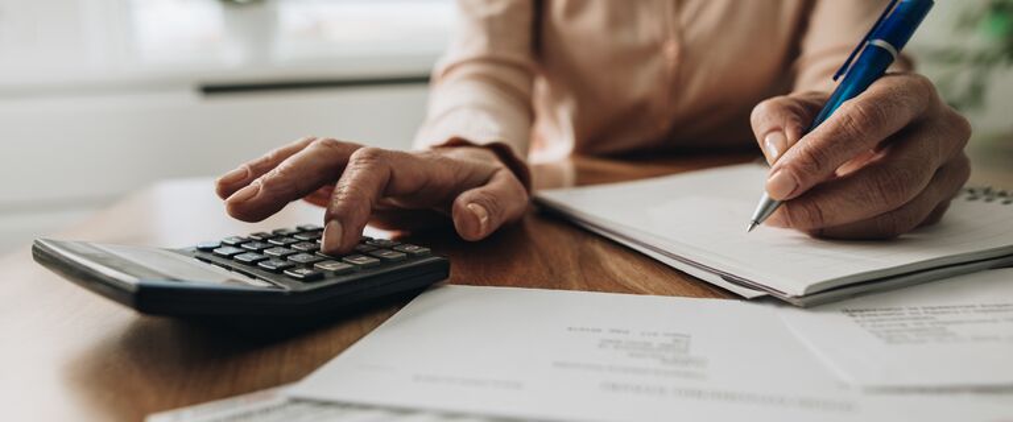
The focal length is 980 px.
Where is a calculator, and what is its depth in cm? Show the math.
Position in the image: (245, 273)
Edges: (36, 257), (447, 273)
Apparent span = sqrt((447 - 36)**2 + (273 - 257)**2) = 411 px
Actual span ~ 16.6 cm
Distance from the camera = focal length * actual span / apparent span = 980 * 16.6 / 411 = 39.6 cm
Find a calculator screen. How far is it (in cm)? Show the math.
Position in the image: (154, 264)
Edges: (65, 245), (273, 285)
Apparent span = sqrt((273 - 65)**2 + (285 - 245)**2) = 212 px
Actual span ~ 8.4 cm
Distance from the camera = focal length * actual span / apparent span = 980 * 8.4 / 212 = 38.8 cm
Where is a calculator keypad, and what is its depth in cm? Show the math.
Position in the image: (306, 256)
Edges: (198, 253), (428, 256)
Apparent span = sqrt((428 - 198)**2 + (256 - 253)**2) = 230 px
Actual span ~ 10.1 cm
Distance from the camera = focal length * actual span / apparent span = 980 * 10.1 / 230 = 43.0 cm
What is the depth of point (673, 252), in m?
0.475
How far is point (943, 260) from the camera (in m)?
0.440
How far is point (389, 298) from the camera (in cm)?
42.3
